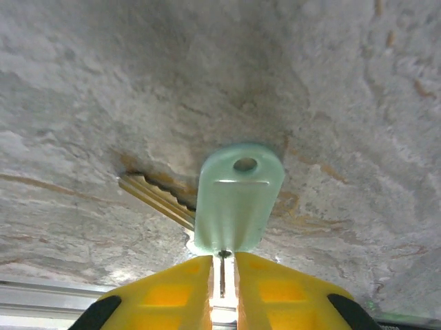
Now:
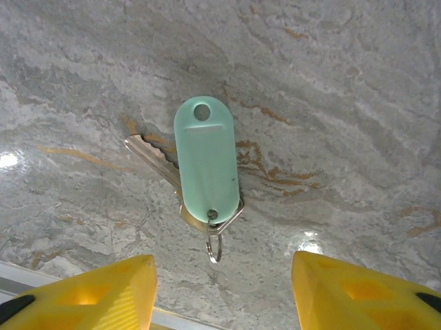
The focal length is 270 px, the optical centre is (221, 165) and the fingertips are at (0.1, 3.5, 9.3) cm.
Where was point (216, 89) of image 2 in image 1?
[275, 138]
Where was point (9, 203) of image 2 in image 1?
out of view
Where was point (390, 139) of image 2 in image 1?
[432, 204]
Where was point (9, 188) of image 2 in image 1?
out of view
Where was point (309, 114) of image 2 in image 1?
[373, 177]
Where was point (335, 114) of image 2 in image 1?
[400, 180]
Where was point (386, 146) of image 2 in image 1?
[425, 208]
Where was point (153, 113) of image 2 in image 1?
[167, 152]
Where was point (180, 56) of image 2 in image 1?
[235, 85]
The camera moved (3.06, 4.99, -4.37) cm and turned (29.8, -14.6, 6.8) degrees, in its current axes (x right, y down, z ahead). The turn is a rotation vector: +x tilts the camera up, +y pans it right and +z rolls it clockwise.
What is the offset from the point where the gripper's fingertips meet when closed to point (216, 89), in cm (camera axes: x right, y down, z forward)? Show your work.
Same point in image 1: (275, 138)
Lens distortion: small
With the camera's turn undone = (275, 138) rotated by (-29.8, 14.6, -6.8) degrees = (367, 278)
Shift in y = 278 - 89 = 189 px
Pixels from centre = 278 - 165 = 113 px
Depth = (focal length × move down - pixels from centre × move ahead) / shift = (270 × 4.99 - 113 × (-4.37)) / 189 = (1347.3 - (-493.81)) / 189 = 1841.11 / 189 = 9.7 cm
Right of the camera = (x - centre x) × depth / focal length = (216 - 221) × 9.7 / 270 = -0.2 cm
Down from the camera = (y - centre y) × depth / focal length = (89 - 165) × 9.7 / 270 = -2.7 cm
From the fingertips = (right, down, depth) - fingertips = (-0.2, -2.7, 9.7) - (0.1, 3.5, 9.3) = (-0.3, -6.2, 0.4) cm
Between the fingers? no
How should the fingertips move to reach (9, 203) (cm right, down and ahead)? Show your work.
Same point in image 1: out of view, so can't triangulate
Depth ≈ 11.9 cm
Right of the camera ≈ -9.5 cm
Down from the camera ≈ 1.7 cm
From the fingertips = (right, down, depth) - fingertips = (-9.5, 1.7, 11.9) - (0.1, 3.5, 9.3) = (-9.6, -1.8, 2.6) cm
Between the fingers? no
